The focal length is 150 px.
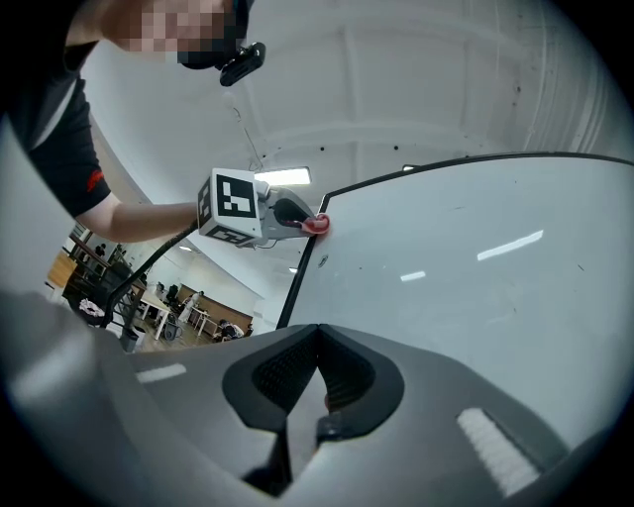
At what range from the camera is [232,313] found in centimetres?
508.5

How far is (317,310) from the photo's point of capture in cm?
20.9

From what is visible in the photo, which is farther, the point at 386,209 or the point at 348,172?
the point at 348,172

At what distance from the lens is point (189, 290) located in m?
5.104

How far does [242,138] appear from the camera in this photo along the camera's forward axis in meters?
2.043

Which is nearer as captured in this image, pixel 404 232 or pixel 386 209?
pixel 404 232

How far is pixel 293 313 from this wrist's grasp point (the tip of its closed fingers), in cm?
12.9

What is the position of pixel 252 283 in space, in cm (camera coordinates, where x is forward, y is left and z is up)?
(435.0, 204.1, -97.0)

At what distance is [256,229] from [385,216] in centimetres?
21.0

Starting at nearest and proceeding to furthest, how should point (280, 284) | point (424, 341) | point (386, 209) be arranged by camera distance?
point (424, 341)
point (386, 209)
point (280, 284)

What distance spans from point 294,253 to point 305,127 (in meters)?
3.183

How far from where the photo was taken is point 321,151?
2118mm

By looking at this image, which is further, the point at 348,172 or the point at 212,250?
the point at 212,250

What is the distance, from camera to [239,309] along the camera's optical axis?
16.384ft

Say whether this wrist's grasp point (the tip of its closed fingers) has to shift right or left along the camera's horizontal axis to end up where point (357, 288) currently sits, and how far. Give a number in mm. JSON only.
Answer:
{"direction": "right", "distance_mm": 60}

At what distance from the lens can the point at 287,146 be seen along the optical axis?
7.016 ft

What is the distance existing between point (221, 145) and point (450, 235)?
11.256ft

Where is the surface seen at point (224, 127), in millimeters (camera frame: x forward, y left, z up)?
(1863, 1604, 2137)

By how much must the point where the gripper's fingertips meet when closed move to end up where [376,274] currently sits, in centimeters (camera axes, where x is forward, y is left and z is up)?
(8.8, -8.6, 2.2)

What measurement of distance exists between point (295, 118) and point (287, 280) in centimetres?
463.0

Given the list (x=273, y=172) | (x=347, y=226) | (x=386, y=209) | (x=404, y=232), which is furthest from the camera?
(x=273, y=172)

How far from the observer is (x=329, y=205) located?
0.362 m

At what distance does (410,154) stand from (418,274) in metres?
2.518

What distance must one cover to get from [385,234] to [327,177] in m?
2.595

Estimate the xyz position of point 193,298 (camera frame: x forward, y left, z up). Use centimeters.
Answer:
(484.6, 498.6, -185.4)

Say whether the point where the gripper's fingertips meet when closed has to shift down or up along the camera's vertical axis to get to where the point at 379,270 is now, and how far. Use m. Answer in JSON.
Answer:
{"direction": "up", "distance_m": 0.028}

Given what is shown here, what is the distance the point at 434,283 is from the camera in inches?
5.79
